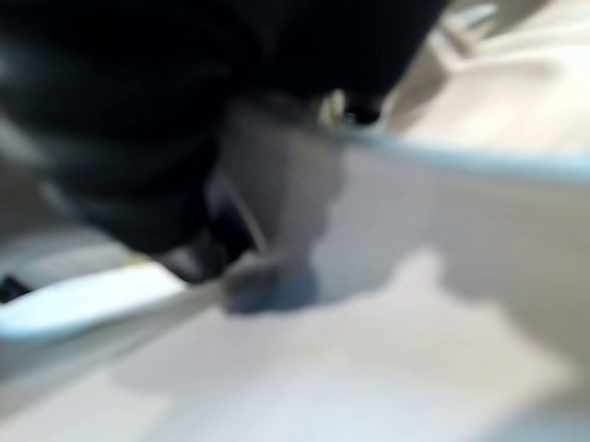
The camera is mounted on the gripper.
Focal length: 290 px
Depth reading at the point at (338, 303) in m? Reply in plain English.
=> 0.118 metres from the camera.
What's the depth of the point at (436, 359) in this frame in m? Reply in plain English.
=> Estimated at 0.098 metres.
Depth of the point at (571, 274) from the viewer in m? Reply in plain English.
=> 0.086 metres or so.
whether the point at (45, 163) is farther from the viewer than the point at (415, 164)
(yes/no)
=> no
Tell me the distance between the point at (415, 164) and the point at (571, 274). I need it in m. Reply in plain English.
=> That's roughly 0.055 metres.
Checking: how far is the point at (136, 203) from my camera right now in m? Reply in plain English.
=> Maybe 0.083 metres.
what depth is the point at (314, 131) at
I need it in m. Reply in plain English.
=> Estimated at 0.100 metres.
